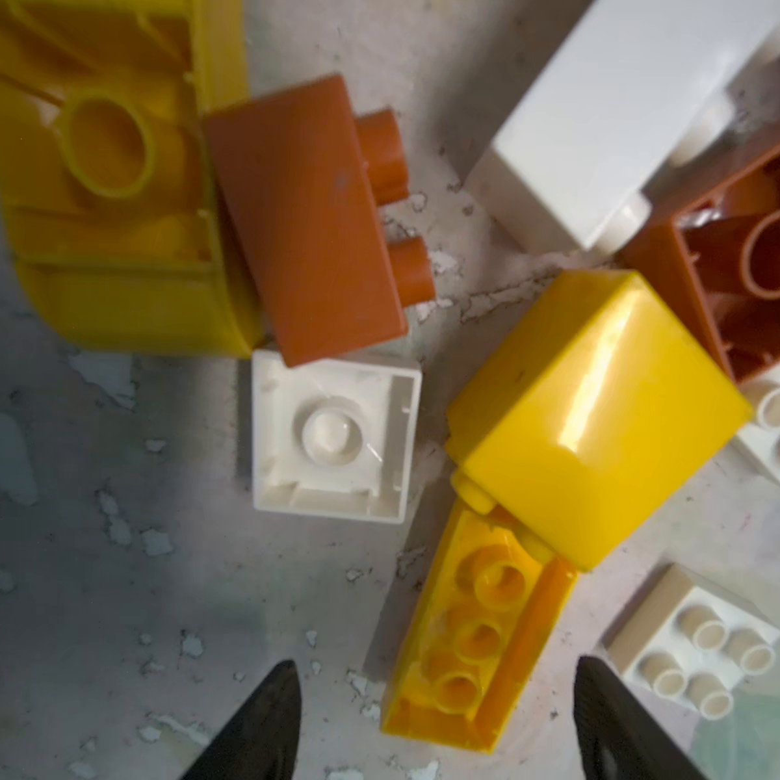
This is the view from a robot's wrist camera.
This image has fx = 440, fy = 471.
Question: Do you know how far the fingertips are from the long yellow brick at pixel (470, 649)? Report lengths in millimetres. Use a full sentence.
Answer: The long yellow brick at pixel (470, 649) lies roughly 15 millimetres from the fingertips.

